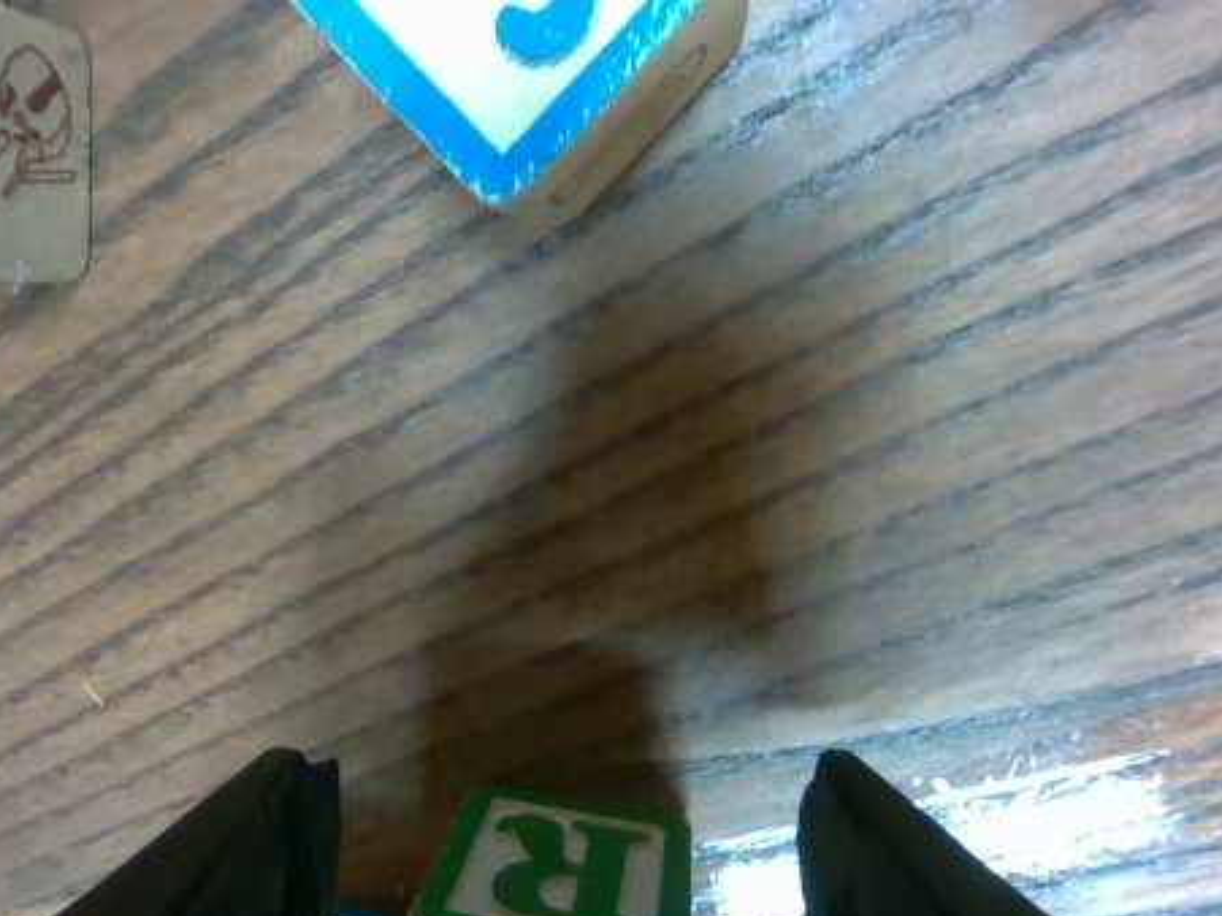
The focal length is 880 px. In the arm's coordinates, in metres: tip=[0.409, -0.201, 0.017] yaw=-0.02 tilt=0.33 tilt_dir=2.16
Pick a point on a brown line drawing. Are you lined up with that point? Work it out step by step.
Brown line drawing: at (20, 123)
Spot straight below the gripper: (560, 717)
Gap right in the picture ≈ -0.061 m
Gap up in the picture ≈ 0.073 m
Picture right, in the arm's axes = (cos(yaw), sin(yaw)) = (cos(-0.02), sin(-0.02)) = (1.000, -0.020)
Picture up, in the arm's axes = (-sin(yaw), cos(yaw)) = (0.020, 1.000)
Move = gap right × picture right + gap up × picture up = -0.061 × (1.000, -0.020) + 0.073 × (0.020, 1.000) = (-0.060, 0.074) m
Goal = tip + move = (0.409, -0.201) + (-0.060, 0.074) = (0.349, -0.127) m
Length of the move = √((-0.060)² + 0.074²) = 0.095 m
Lined up (within 0.02 m)? 0.095 ≥ 0.02, so no
